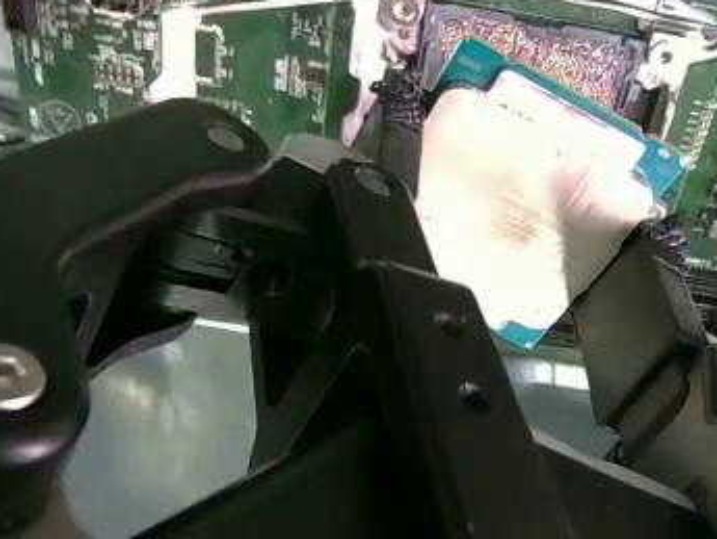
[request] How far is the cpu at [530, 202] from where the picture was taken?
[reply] about 5.7 in
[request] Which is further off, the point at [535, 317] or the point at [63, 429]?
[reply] the point at [535, 317]
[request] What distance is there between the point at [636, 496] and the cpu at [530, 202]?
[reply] about 2.7 in
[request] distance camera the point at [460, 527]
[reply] about 2.5 in
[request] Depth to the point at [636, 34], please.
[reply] about 8.3 in
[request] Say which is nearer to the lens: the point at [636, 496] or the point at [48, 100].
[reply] the point at [636, 496]
